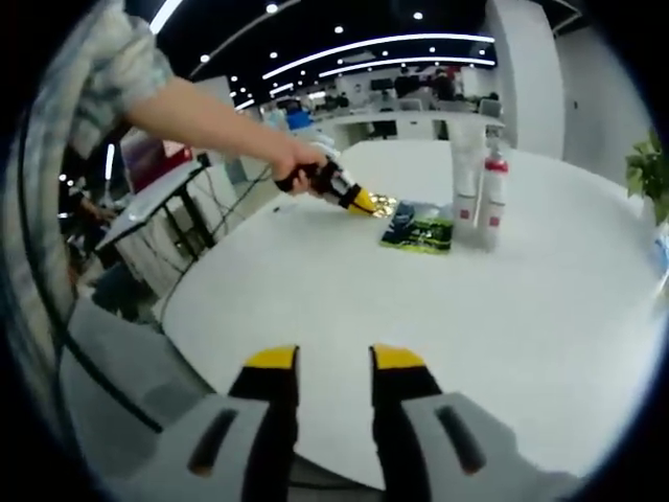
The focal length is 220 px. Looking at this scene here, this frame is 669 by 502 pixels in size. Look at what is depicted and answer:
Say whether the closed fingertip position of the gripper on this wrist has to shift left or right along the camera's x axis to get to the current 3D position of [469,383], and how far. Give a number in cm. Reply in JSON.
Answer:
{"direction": "right", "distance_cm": 11.9}

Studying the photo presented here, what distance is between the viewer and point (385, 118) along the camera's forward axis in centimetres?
221.7

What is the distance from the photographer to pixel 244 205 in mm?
2709

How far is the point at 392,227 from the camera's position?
38.3cm

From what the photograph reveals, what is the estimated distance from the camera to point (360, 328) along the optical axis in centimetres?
23.9

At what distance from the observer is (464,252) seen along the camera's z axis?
0.976ft

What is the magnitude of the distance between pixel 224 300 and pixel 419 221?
36.9cm

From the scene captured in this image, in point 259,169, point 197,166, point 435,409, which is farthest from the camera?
point 259,169

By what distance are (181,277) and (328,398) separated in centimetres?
41.5

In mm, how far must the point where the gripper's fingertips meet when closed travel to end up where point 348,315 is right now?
134

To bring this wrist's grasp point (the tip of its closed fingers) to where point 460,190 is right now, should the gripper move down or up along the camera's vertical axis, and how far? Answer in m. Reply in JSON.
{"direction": "up", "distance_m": 0.141}

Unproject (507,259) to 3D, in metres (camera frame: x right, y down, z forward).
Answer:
(0.266, 0.016, 0.261)

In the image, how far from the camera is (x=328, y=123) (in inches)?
95.22

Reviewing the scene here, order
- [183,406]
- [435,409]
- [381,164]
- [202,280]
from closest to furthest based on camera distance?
1. [435,409]
2. [183,406]
3. [202,280]
4. [381,164]

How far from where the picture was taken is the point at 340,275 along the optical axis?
0.318 m

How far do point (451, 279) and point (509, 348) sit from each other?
0.414 ft

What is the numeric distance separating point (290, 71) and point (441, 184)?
5.671 m

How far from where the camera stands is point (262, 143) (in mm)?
301

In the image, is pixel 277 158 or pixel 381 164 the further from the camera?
pixel 381 164

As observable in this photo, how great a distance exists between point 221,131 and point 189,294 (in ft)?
0.980

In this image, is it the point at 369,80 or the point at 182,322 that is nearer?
the point at 182,322

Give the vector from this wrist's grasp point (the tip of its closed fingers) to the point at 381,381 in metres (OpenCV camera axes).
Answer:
(0.008, -0.001, -0.050)

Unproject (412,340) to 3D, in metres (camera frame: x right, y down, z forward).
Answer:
(0.083, 0.098, 0.212)

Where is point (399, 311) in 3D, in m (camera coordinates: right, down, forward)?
(0.077, 0.073, 0.246)

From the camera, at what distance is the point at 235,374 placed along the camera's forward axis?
21.1cm

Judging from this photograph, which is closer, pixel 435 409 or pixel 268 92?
pixel 435 409

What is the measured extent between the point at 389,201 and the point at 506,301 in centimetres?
31.7
